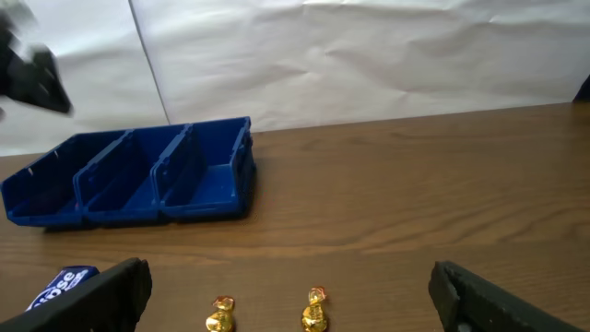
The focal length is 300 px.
<question>Moving the blue rectangular mint pack at (75, 275) only sideways to close the gap with the gold candy at (314, 319), does it go left or right?</question>
<answer>Right.</answer>
<question>To keep a tool well away from the blue rectangular mint pack at (75, 275), on which side of the gold candy at (314, 319) should it wait, right or left in the image?</question>
<answer>Right.</answer>
